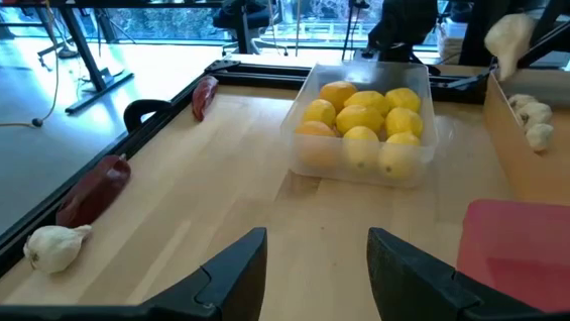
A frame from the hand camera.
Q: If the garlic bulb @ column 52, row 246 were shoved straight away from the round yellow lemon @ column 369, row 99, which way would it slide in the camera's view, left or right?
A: left
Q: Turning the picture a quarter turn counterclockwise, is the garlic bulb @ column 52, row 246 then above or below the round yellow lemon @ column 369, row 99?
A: below
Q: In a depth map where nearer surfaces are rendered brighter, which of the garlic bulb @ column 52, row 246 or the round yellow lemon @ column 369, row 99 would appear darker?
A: the round yellow lemon
